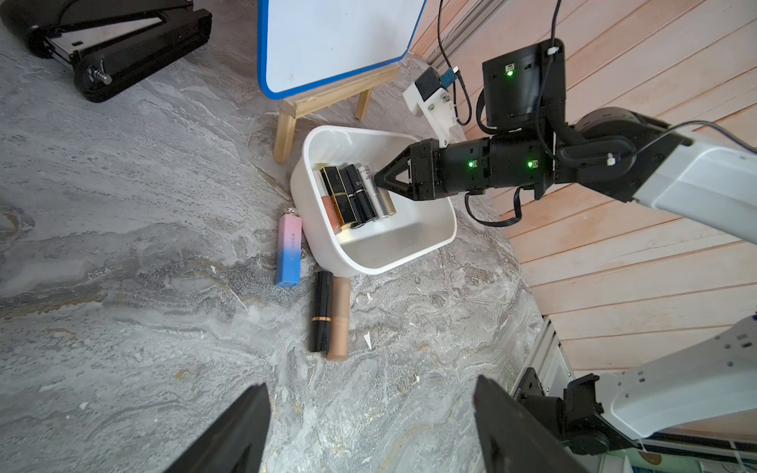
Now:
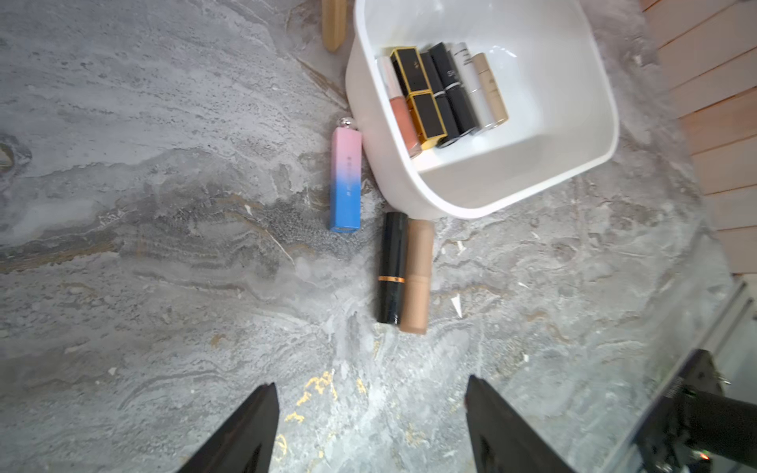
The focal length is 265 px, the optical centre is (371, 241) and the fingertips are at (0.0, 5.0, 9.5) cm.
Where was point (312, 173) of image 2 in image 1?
[263, 244]
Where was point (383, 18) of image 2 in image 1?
[318, 147]
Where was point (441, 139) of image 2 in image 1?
[354, 224]
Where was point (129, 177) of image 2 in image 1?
[117, 243]
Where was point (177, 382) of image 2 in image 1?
[142, 412]
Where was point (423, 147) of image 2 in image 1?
[342, 228]
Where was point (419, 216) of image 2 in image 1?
[340, 274]
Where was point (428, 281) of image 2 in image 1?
[347, 321]
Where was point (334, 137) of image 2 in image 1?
[282, 220]
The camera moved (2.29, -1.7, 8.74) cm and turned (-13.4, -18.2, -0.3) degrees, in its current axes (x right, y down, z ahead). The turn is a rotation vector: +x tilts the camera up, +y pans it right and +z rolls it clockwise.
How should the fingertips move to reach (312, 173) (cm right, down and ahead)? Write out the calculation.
Same point in image 1: (263, 244)
Lens distortion: small
With the camera's turn undone = (263, 244) rotated by (13.4, 18.2, 0.3) degrees = (352, 182)
Shift in x = 352 - 312 = 40 px
Pixels from centre = 352 - 371 = -19 px
Depth = (focal length × move right - pixels from centre × move ahead) / shift = (265 × 2.29 - (-19) × 8.74) / 40 = (606.85 - (-166.06)) / 40 = 772.91 / 40 = 19.3 cm
Right of the camera ≈ -4.3 cm
Down from the camera ≈ -4.6 cm
Offset = (right, down, depth) - fingertips = (-4.3, -4.6, 19.3) - (0.0, 5.0, 9.5) = (-4.3, -9.6, 9.8) cm
Between the fingers? no
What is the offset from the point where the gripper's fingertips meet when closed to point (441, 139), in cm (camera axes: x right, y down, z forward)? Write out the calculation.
Same point in image 1: (354, 224)
Lens distortion: small, but non-square pixels can throw off triangulation
Estimated depth ≈ 22.6 cm
Right of the camera ≈ 6.0 cm
Down from the camera ≈ -8.2 cm
Offset = (right, down, depth) - fingertips = (6.0, -8.2, 22.6) - (0.0, 5.0, 9.5) = (6.0, -13.2, 13.1) cm
Between the fingers? no
